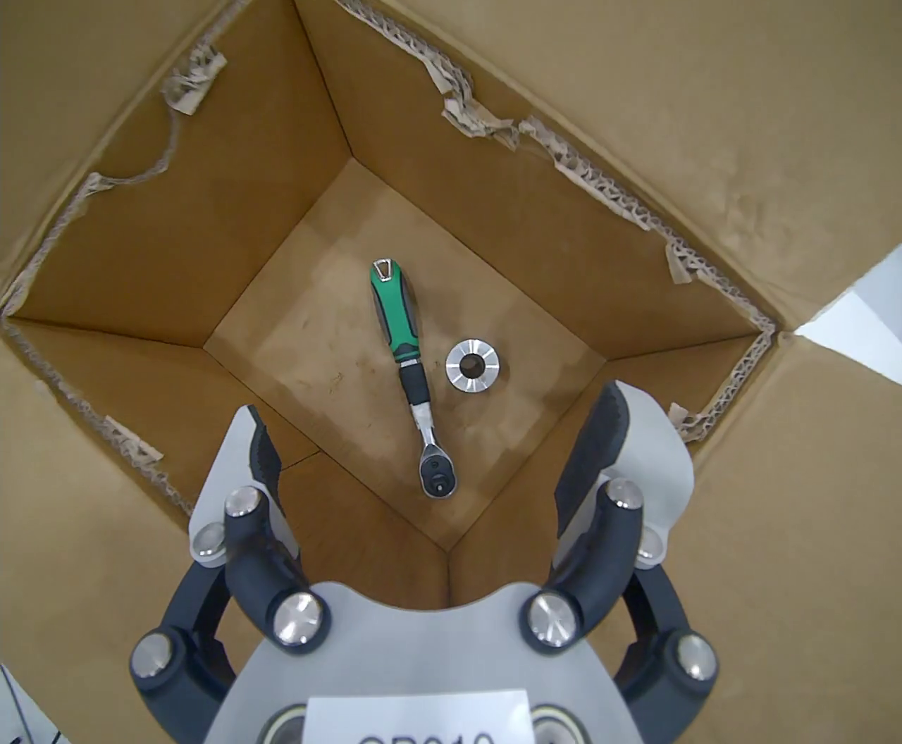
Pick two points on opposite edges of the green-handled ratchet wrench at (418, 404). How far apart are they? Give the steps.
Real size ≈ 19.9 cm
Endpoints: (382, 259), (442, 497)
Apparent size = √((442 - 382)² + (497 - 259)²) = 245 px
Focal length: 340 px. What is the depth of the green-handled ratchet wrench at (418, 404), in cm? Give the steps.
Distance = focal length × real size / apparent size = 340 × 19.9 / 245 = 27.6 cm
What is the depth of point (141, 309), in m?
0.222
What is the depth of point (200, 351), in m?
0.285
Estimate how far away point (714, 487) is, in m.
0.137
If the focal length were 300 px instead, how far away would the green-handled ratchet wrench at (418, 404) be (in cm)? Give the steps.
Distance = focal length × real size / apparent size = 300 × 19.9 / 245 = 24.4 cm
